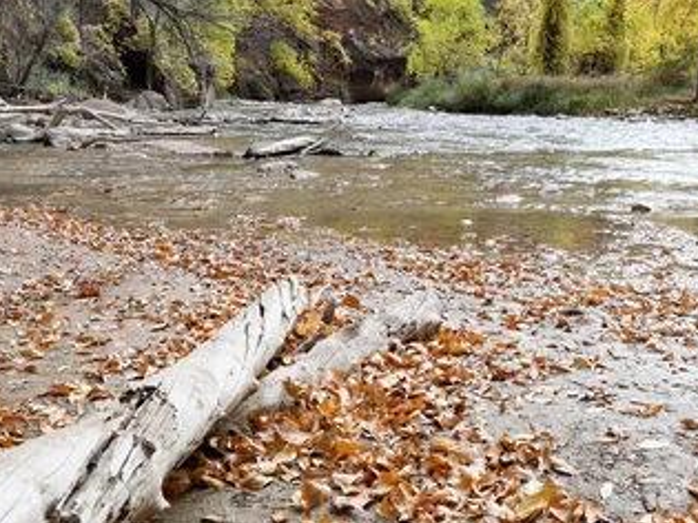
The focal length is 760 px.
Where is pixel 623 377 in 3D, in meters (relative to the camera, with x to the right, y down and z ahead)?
(1.70, 0.71, 4.66)

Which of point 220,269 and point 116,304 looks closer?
point 116,304

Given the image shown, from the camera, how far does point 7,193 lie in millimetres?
12534

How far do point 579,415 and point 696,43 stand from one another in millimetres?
33779

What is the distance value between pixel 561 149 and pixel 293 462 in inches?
687

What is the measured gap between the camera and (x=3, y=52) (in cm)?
2395

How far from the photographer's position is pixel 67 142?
1980 centimetres

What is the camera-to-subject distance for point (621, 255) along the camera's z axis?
8.08 metres

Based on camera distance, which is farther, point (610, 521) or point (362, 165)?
point (362, 165)

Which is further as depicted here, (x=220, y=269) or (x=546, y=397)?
(x=220, y=269)

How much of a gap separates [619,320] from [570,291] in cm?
89

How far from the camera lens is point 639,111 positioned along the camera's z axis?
99.7 ft

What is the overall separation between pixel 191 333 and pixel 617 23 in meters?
38.5

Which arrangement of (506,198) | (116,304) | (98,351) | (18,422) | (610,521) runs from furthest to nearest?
(506,198)
(116,304)
(98,351)
(18,422)
(610,521)

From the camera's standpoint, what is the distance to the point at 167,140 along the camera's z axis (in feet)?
68.1

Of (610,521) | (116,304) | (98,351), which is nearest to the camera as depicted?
(610,521)

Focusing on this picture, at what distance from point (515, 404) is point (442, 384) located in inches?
19.0

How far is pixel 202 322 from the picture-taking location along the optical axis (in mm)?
5564

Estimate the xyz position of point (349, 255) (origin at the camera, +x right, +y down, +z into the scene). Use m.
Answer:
(0.01, -0.07, 8.11)

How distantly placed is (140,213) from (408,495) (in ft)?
27.5

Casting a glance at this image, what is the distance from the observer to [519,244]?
28.7ft

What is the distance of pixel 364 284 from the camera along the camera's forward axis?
6.95m

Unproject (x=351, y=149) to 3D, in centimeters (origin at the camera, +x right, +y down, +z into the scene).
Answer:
(7, -291, 1944)
